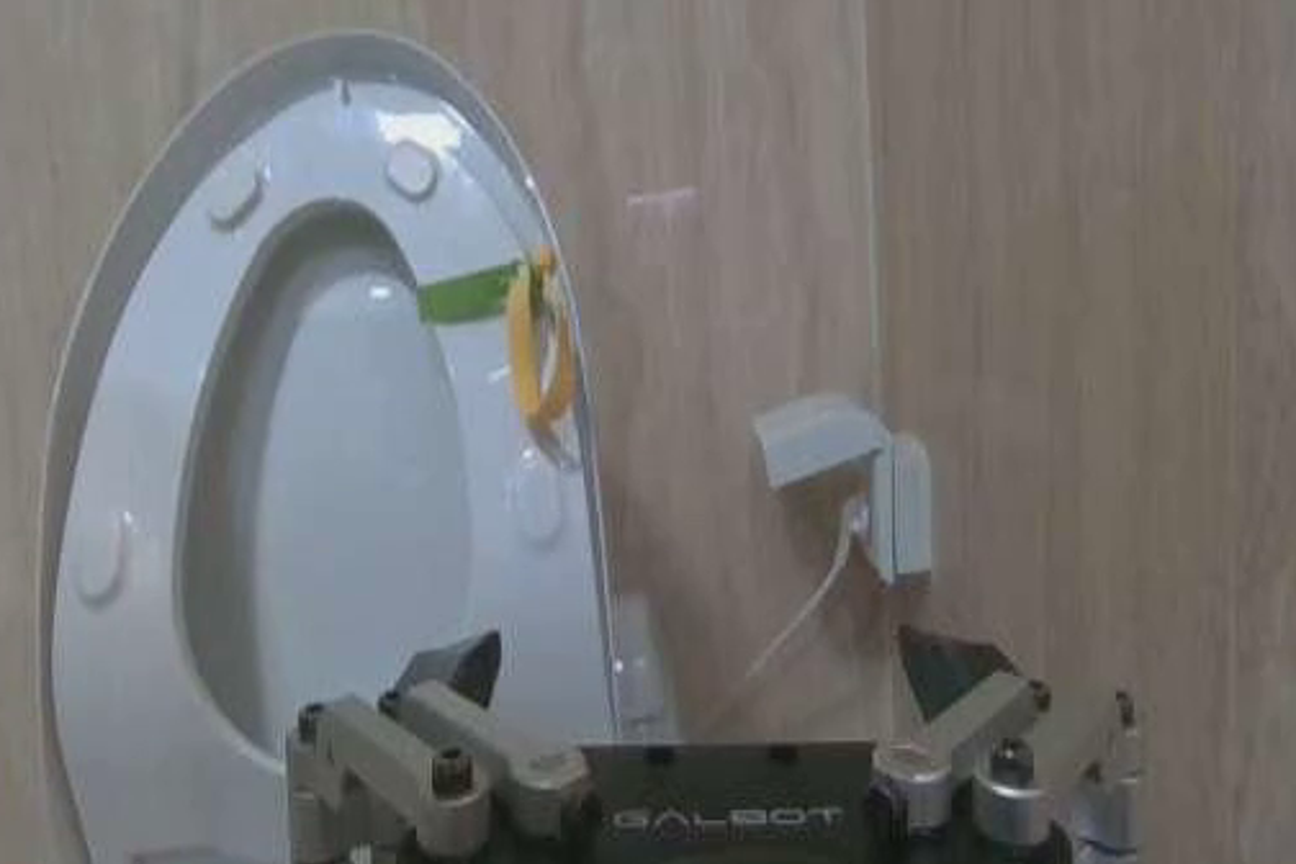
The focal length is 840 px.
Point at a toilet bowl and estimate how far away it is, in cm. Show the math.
Pixel: (307, 484)
Opposite edges: (45, 499), (604, 583)
Apparent size = √((604 − 45)² + (583 − 499)²) = 565 px
Physical size ≈ 38.6 cm
Distance from the camera = focal length × physical size ÷ apparent size = 840 × 38.6 ÷ 565 = 57.4 cm
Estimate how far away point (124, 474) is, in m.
0.571
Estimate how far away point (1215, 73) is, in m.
0.393
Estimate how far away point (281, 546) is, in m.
0.626
